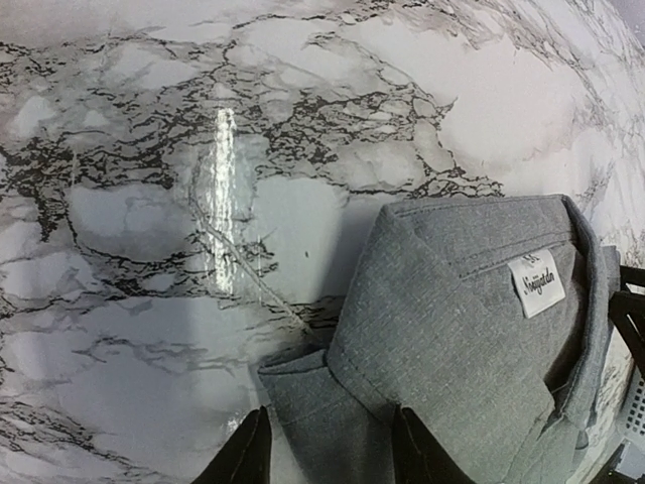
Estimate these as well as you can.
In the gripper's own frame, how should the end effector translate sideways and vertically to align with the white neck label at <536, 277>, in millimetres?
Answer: Right 83 millimetres, up 27 millimetres
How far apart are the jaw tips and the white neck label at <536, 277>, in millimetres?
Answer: ~96 millimetres
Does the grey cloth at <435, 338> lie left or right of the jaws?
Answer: Right
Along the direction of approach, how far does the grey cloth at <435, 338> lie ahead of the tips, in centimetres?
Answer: ~1.0 centimetres
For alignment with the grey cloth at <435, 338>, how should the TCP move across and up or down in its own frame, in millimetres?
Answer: Right 29 millimetres, up 26 millimetres
